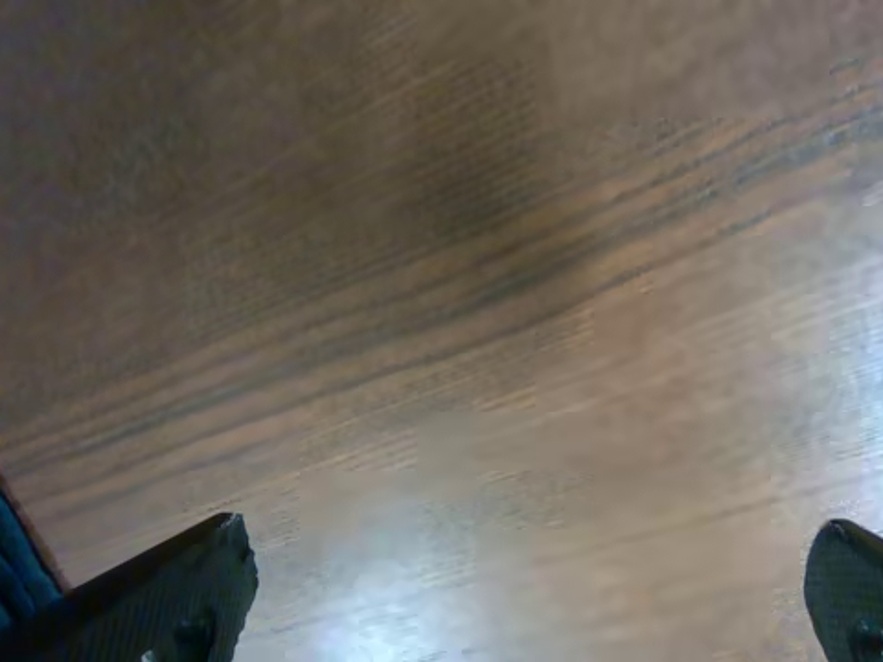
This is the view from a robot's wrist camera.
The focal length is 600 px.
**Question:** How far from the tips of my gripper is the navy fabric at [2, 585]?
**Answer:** 275mm

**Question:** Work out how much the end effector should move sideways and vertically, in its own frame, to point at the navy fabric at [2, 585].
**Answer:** left by 219mm, then down by 128mm

